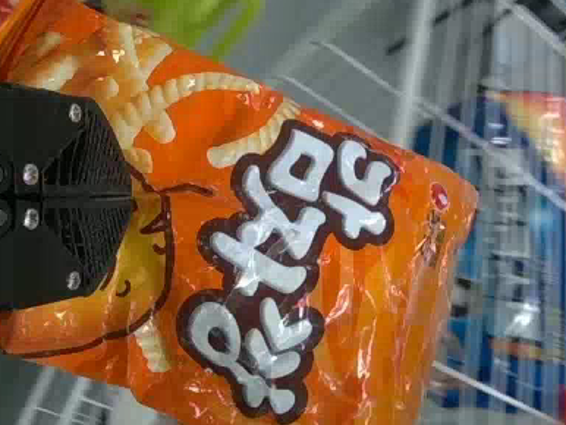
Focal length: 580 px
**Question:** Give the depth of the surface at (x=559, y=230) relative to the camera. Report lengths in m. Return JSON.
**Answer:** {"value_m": 0.439}

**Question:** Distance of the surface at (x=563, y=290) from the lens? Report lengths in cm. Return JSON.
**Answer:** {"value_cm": 42.6}

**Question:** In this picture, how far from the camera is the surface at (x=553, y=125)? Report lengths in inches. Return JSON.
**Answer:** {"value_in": 19.1}

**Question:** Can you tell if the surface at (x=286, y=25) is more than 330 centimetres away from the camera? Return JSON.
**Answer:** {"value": false}

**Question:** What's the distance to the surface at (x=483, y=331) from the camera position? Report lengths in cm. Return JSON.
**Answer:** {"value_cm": 43.1}

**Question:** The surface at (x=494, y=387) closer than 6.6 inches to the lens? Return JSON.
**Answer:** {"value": false}

